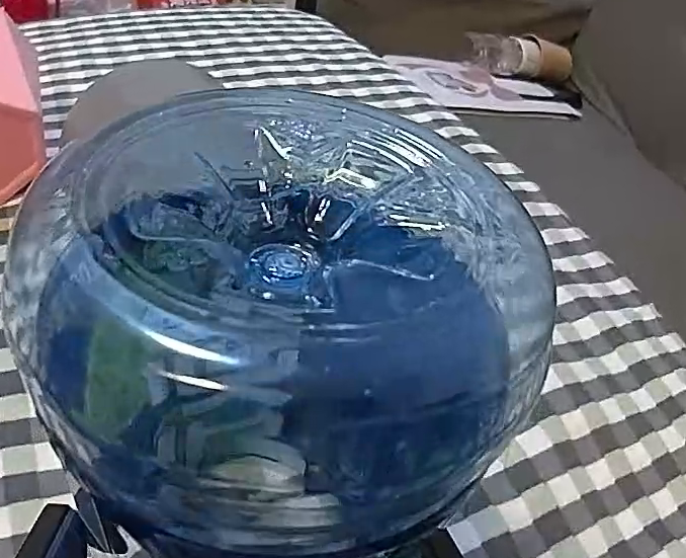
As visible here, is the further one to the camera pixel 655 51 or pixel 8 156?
pixel 655 51

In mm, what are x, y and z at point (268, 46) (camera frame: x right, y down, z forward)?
(-46, -161, 408)

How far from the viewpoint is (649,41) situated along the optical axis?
948mm

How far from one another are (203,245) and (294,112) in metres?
0.032

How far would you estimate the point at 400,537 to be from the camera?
0.213 feet

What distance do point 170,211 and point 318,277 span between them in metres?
0.018

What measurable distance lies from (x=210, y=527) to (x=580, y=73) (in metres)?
1.215

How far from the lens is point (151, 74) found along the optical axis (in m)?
0.191

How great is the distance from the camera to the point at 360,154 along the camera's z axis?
81 millimetres

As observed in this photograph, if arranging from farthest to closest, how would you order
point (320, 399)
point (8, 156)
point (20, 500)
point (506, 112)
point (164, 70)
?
point (506, 112)
point (8, 156)
point (164, 70)
point (20, 500)
point (320, 399)

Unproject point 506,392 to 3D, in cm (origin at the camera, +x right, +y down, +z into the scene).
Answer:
(1.8, 1.2, 6.4)

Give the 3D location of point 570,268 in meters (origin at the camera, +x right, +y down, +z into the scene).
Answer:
(0.102, -0.007, 0.266)

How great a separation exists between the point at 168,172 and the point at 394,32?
1.011 metres

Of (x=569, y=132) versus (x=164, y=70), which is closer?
(x=164, y=70)

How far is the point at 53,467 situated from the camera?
148 millimetres

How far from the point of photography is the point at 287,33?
43.3 centimetres

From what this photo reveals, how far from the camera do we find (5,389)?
0.163m

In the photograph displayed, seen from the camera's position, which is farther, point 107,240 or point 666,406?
point 666,406

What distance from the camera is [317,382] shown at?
55 mm

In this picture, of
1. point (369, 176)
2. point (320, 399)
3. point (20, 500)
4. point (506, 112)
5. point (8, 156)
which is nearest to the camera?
point (320, 399)

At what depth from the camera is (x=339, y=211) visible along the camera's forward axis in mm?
73

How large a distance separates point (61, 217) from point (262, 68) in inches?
13.20
